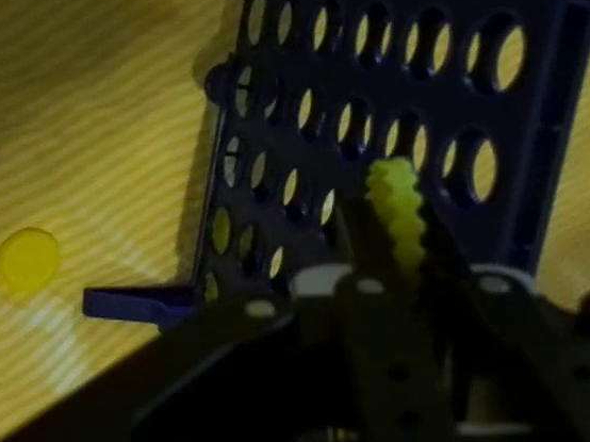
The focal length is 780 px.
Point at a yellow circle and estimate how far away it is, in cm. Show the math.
Position in the image: (30, 250)
Opposite edges: (28, 228), (28, 295)
Size in pixels = 295 − 228 = 67 px
Real size ≈ 3.6 cm
Depth = focal length × real size / size in pixels = 780 × 3.6 / 67 = 41.9 cm
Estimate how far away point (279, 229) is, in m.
0.332
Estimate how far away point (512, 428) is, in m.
0.097
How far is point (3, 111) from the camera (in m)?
0.386
